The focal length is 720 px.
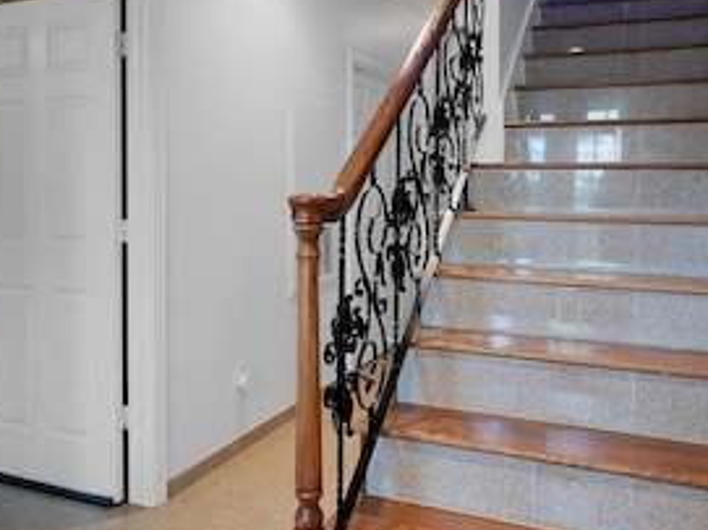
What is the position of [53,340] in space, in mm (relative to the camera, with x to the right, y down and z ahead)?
(-1189, 284, 2865)

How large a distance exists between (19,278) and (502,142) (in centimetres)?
209

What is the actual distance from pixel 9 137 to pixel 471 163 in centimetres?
190

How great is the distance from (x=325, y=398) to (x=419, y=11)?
4111 millimetres

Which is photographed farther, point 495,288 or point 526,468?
point 495,288

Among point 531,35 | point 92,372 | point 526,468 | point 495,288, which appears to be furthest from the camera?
point 531,35

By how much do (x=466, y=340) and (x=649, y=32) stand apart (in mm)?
2113

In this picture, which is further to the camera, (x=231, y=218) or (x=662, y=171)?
(x=231, y=218)

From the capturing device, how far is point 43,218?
2.85m

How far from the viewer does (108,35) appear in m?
2.60

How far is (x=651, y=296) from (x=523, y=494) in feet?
2.28

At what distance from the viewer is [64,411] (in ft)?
9.45

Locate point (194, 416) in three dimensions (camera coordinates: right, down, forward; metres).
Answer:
(-0.65, 0.60, 3.01)

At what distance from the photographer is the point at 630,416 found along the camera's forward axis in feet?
6.32

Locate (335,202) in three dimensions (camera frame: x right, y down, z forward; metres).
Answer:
(-0.04, -0.15, 1.59)

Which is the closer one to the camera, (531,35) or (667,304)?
(667,304)

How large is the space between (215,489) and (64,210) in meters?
1.27

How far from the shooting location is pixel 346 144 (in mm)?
4133

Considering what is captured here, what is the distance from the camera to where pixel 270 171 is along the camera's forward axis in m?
3.42

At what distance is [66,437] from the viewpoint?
2.89 m

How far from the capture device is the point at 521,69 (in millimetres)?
3448

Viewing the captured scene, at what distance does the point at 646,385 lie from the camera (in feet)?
6.26

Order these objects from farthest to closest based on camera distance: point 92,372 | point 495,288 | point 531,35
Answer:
point 531,35, point 92,372, point 495,288
